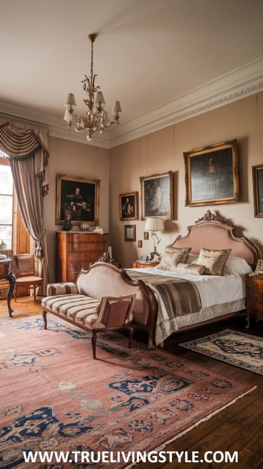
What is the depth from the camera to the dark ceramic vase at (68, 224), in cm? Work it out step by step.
Edges: (70, 215), (66, 231)
Actual size across the line of sight ≈ 38.2 cm
Size in the image = √((70 − 66)² + (231 − 215)²) = 16 px
Focal length ≈ 300 px
Distance from the camera = focal length × actual size ÷ size in the image = 300 × 38.2 ÷ 16 = 716.2 cm
